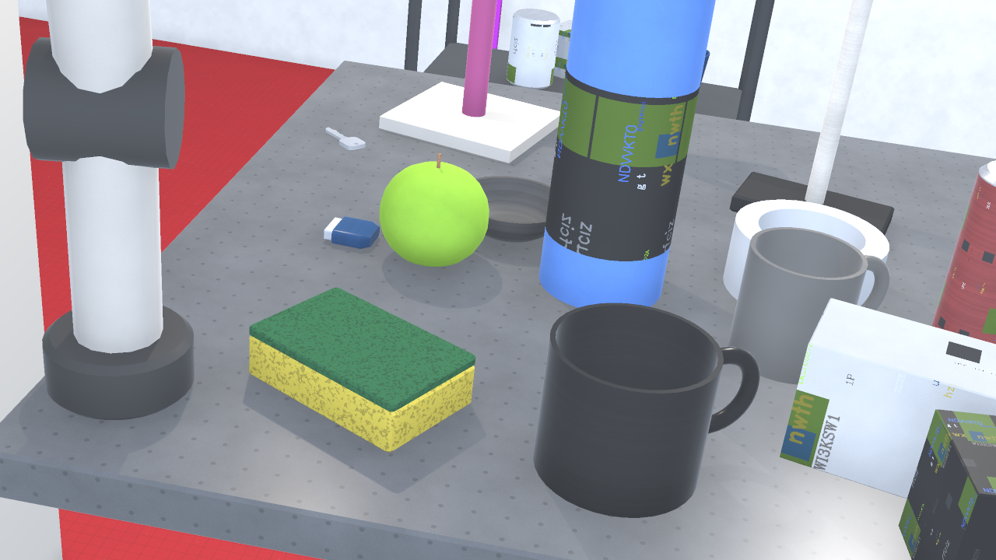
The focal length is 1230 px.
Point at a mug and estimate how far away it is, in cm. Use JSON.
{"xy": [795, 299], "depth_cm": 75.4}
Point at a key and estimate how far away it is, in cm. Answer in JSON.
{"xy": [346, 141], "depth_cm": 105.7}
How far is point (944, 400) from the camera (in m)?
0.65
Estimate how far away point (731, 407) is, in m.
0.69
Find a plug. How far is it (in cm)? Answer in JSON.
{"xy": [352, 232], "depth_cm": 88.3}
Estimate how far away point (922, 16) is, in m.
3.16
